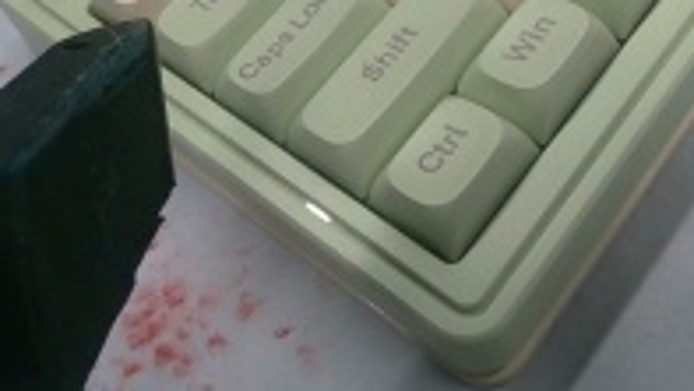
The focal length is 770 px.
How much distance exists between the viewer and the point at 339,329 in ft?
0.458

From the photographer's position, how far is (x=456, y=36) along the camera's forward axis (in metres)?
0.124

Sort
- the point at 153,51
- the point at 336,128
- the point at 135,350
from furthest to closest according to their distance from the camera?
the point at 135,350
the point at 336,128
the point at 153,51

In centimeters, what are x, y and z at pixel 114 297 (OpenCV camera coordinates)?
(-2.6, 1.1, 9.1)

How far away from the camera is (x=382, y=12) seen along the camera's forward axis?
0.134 meters

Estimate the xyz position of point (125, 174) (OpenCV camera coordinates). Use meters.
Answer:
(-0.026, -0.003, 0.094)

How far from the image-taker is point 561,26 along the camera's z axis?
0.387ft

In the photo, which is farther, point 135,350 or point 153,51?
point 135,350

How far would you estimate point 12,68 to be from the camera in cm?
20.0

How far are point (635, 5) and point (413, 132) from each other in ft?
0.139

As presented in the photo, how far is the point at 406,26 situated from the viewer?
0.127m

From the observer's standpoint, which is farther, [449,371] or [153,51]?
[449,371]

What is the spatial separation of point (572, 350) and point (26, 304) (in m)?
0.084

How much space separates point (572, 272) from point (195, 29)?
78 mm

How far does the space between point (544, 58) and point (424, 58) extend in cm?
1.9

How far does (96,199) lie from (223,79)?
52 millimetres

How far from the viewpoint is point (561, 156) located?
11.6 centimetres

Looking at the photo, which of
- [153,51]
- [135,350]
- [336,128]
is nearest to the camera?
[153,51]

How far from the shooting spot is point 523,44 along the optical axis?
0.391ft

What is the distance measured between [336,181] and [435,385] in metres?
0.038

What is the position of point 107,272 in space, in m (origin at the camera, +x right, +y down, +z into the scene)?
(-0.027, 0.008, 0.090)

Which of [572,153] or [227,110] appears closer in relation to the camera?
[572,153]

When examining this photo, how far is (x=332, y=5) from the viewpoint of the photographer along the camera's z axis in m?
0.133
